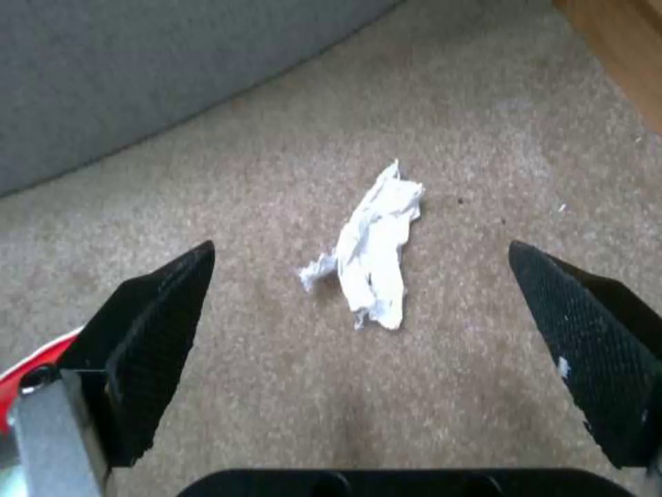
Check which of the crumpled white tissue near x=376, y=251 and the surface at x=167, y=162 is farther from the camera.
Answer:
surface at x=167, y=162
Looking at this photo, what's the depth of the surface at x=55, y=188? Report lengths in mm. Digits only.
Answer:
325
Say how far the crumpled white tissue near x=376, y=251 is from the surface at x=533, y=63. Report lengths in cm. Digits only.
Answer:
21.7
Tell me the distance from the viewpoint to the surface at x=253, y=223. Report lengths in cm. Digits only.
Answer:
29.4
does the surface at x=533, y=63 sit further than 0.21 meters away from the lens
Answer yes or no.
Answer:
yes
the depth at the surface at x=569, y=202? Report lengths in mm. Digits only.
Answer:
268
